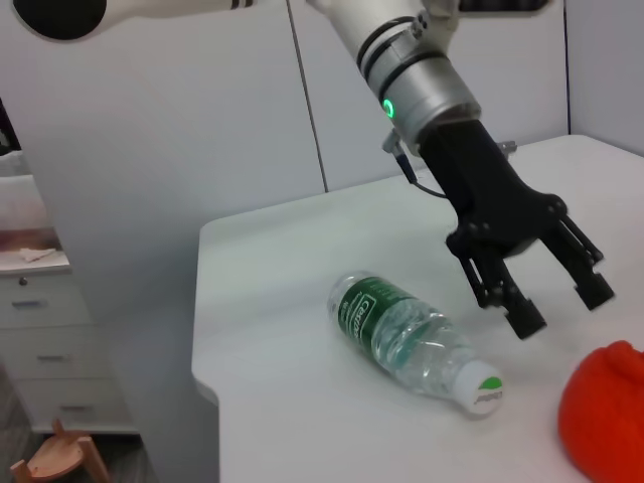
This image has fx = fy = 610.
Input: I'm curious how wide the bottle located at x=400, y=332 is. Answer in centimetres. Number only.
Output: 5.9
